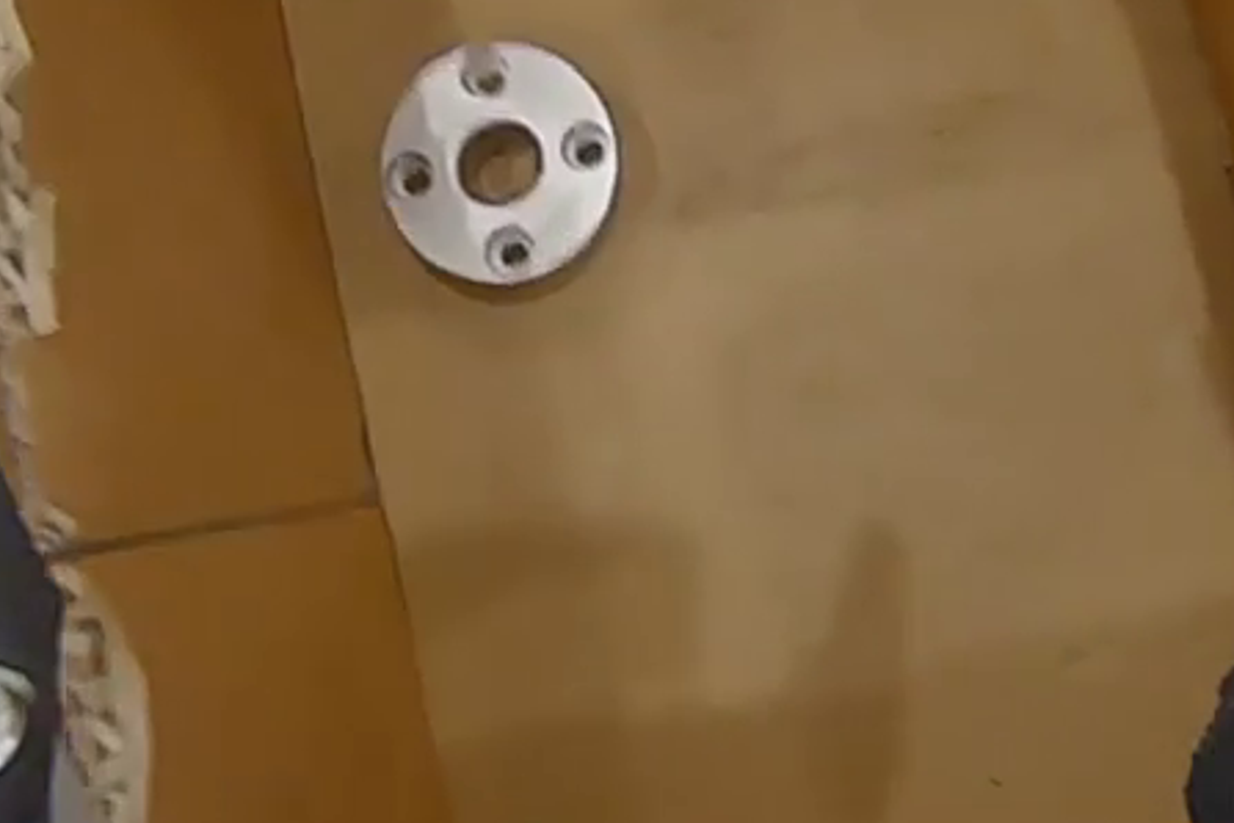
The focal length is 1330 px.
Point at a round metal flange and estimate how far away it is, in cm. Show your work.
Pixel: (503, 150)
Endpoints: (501, 42), (501, 285)
Size in the image = 285 - 42 = 243 px
Real size: about 5.8 cm
Distance = focal length * real size / size in the image = 1330 * 5.8 / 243 = 31.7 cm
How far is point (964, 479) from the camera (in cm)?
31.3
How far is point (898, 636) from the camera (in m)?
0.313
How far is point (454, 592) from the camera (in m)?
0.322
